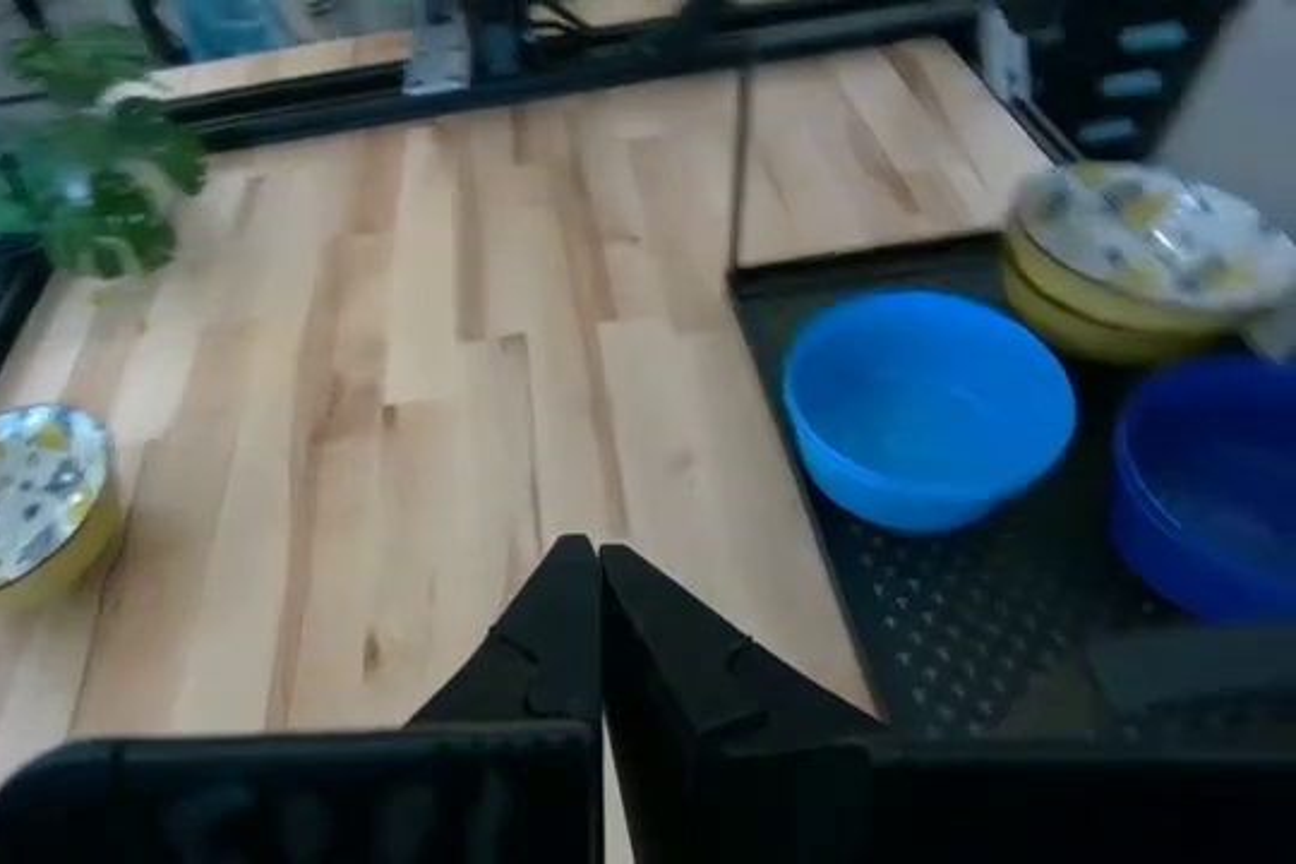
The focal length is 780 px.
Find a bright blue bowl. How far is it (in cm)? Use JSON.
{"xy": [930, 409], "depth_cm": 38.8}
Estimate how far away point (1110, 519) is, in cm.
33.7
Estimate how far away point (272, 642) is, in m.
0.373
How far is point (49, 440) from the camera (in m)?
0.425
